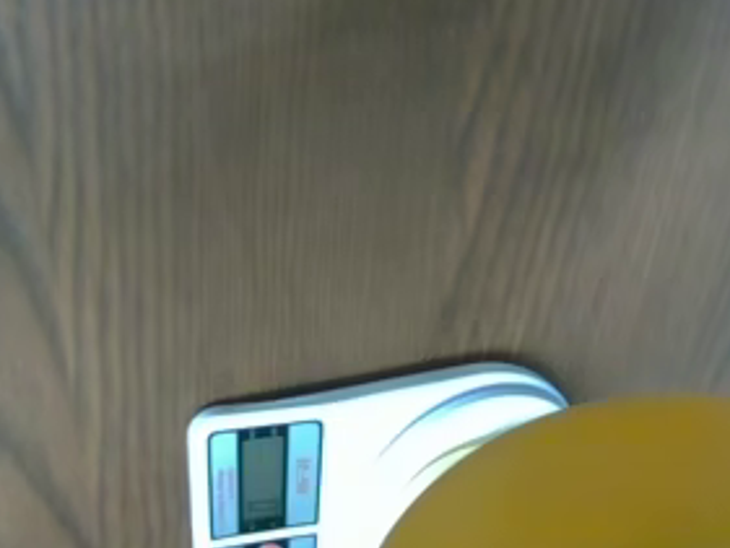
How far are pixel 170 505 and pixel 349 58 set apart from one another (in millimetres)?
229

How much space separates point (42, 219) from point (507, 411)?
240 millimetres

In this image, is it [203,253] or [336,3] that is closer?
[336,3]

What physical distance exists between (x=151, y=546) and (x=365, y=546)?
0.11m

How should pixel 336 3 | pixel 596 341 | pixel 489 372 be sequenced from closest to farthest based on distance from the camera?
pixel 336 3 → pixel 489 372 → pixel 596 341

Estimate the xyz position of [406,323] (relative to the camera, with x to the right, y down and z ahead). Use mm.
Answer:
(21, 25, 423)

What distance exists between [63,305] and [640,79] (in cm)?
28.7

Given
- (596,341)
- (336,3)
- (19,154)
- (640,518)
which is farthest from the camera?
(596,341)

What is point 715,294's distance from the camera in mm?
514

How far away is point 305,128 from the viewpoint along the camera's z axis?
35.4 centimetres

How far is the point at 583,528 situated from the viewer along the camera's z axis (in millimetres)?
72

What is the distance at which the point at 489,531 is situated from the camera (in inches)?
2.97

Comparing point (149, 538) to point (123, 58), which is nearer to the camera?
point (123, 58)

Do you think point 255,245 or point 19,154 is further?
point 255,245

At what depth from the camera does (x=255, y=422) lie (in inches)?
15.29

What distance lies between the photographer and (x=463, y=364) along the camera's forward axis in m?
0.45

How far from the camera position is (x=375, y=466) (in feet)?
1.39

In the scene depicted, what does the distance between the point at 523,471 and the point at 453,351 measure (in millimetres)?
366

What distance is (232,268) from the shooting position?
0.37 metres

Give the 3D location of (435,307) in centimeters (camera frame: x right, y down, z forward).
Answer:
(3.5, 1.8, 42.7)

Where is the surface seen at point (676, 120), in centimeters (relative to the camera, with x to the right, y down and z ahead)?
(16.0, -7.8, 43.8)

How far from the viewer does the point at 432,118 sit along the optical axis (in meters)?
0.38

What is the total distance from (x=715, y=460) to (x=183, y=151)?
288mm
